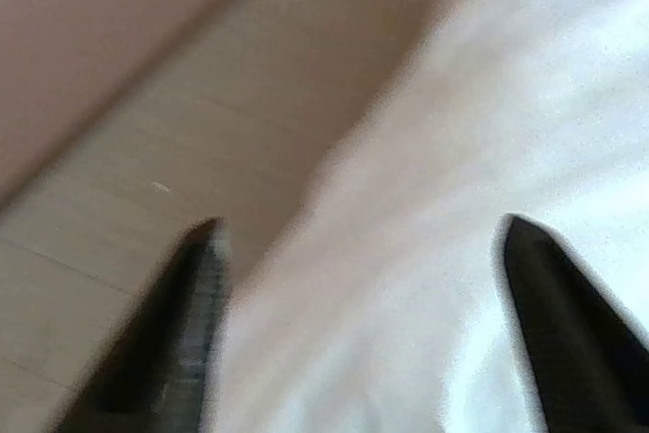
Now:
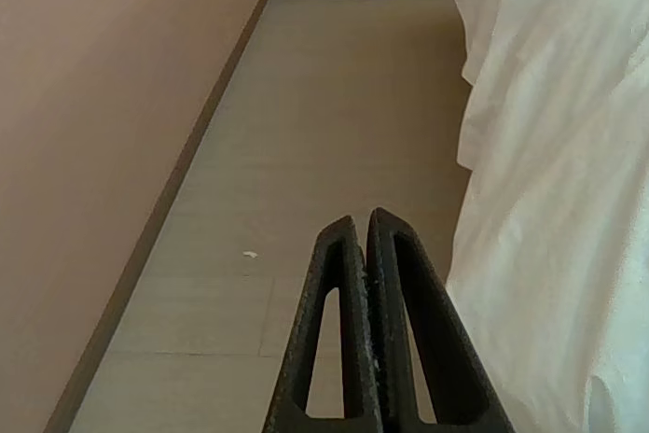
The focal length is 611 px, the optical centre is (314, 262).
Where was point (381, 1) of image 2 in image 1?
out of view
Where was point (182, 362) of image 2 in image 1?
[45, 267]
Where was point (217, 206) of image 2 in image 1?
[154, 125]
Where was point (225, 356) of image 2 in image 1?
[86, 277]
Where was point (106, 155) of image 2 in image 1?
[43, 47]
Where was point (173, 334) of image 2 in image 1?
[51, 238]
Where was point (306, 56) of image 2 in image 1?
out of view
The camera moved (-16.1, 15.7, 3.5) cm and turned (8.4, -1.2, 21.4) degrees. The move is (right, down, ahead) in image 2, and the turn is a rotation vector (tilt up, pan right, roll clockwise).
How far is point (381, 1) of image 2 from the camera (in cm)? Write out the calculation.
Match in image 1: out of view, so can't triangulate
Depth by eye ≈ 232.4 cm
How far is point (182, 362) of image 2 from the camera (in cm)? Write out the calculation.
Match in image 1: (45, 267)
Lens distortion: small
Corrected for the turn = (45, 267) rotated by (-8.4, 1.2, -21.4) degrees = (91, 452)
Shift in x = 91 - 182 = -91 px
Pixels from centre = 91 - 314 = -223 px
Depth = (focal length × move right - pixels from centre × move ahead) / shift = (611 × (-16.1) - (-223) × 3.5) / (-91) = (-9837.1 - (-780.5)) / (-91) = -9056.6 / (-91) = 99.5 cm
